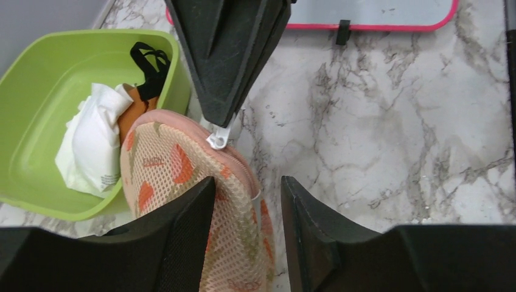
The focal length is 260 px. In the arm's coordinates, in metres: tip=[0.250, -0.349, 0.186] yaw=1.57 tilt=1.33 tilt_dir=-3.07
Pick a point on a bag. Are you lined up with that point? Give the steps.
Bag: pixel (169, 158)
Spot straight below the gripper: (247, 182)
Gap right in the picture ≈ -0.052 m
Gap up in the picture ≈ 0.020 m
Picture right, in the arm's axes = (cos(yaw), sin(yaw)) = (cos(1.57), sin(1.57)) = (0.001, 1.000)
Picture up, in the arm's axes = (-sin(yaw), cos(yaw)) = (-1.000, 0.001)
Move = gap right * picture right + gap up * picture up = -0.052 * (0.001, 1.000) + 0.020 * (-1.000, 0.001) = (-0.020, -0.052) m
Target = tip + move = (0.250, -0.349) + (-0.020, -0.052) = (0.230, -0.401) m
Length of the move = sqrt((-0.020)^2 + (-0.052)^2) = 0.056 m
Lined up (within 0.02 m)? 0.056 >= 0.02, so no
